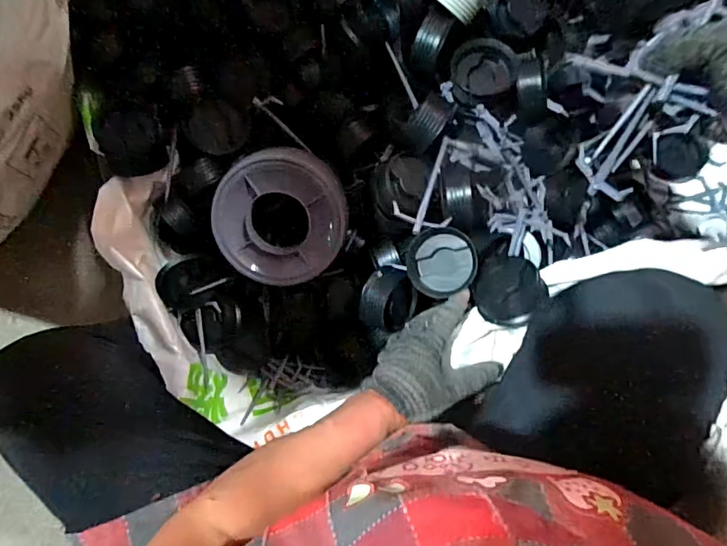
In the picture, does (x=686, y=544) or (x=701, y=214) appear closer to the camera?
(x=686, y=544)

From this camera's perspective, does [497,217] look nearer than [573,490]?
No

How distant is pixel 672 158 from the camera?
0.705 meters

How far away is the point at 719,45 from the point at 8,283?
0.980m

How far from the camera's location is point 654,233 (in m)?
0.678

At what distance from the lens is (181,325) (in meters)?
0.594

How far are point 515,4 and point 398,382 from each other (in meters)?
0.462

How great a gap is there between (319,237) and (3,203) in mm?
347

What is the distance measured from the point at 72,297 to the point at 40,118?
0.452 meters

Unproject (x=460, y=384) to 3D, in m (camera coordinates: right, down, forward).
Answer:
(0.093, 0.107, 0.457)

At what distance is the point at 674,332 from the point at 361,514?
258 mm

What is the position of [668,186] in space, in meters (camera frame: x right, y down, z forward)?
(0.459, -0.130, 0.729)

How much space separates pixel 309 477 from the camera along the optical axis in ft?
1.166

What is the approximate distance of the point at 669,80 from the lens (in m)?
0.361

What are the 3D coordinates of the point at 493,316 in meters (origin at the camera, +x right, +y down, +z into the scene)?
(0.135, 0.046, 0.499)

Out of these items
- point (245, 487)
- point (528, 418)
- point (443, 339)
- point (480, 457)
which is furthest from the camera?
point (443, 339)

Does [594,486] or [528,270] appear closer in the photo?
[594,486]

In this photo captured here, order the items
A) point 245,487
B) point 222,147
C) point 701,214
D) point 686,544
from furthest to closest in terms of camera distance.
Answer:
1. point 701,214
2. point 222,147
3. point 245,487
4. point 686,544

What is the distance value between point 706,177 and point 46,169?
0.909 metres

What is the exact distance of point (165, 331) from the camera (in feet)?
1.773

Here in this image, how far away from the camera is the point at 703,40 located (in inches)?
13.14

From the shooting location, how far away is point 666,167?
709 millimetres

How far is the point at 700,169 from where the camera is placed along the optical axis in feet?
2.359
